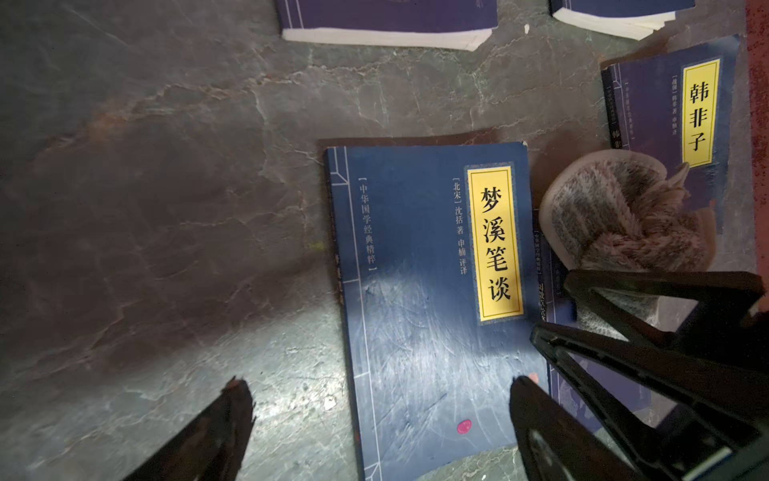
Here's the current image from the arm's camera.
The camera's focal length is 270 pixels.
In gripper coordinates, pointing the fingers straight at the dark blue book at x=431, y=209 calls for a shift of 0.031 m right and 0.026 m up.
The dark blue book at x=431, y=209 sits 0.106 m from the gripper's fingertips.
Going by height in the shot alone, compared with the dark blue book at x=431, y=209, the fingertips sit lower.
